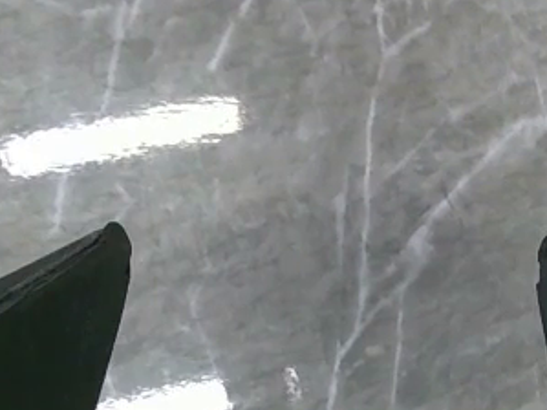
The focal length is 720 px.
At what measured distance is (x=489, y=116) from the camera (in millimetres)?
346

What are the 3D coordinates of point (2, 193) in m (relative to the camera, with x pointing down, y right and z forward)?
(-0.006, -0.122, 0.341)

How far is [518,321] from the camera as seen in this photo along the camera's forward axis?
352 mm

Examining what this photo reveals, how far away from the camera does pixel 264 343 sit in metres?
0.348

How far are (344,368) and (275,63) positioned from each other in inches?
5.94

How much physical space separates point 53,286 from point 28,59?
0.245 metres

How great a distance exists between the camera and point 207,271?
346mm

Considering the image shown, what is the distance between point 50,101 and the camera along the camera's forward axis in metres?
0.340

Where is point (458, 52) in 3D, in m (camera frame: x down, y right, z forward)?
(-0.076, 0.092, 0.344)

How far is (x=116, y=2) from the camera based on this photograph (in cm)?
33.8

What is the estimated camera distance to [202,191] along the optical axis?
344mm

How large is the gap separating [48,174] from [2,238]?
0.035 metres

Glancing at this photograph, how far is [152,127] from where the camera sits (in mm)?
342

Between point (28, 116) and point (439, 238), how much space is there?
0.202 metres

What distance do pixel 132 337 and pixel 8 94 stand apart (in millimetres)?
125

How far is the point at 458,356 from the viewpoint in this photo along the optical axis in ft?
1.154

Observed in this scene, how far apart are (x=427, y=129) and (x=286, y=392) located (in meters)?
0.144

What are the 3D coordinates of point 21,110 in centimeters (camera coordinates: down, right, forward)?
(-4.3, -11.4, 34.0)
